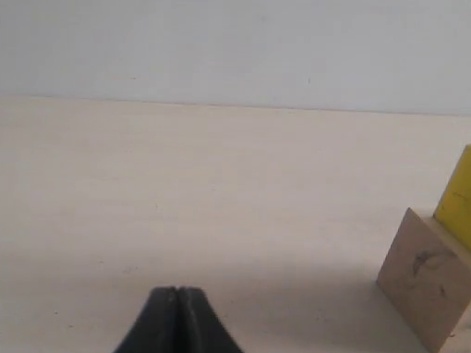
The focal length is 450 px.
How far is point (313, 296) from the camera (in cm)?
36.6
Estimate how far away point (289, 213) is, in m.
0.459
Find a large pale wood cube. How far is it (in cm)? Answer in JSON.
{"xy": [425, 278], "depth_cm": 33.0}
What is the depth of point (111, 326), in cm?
32.8
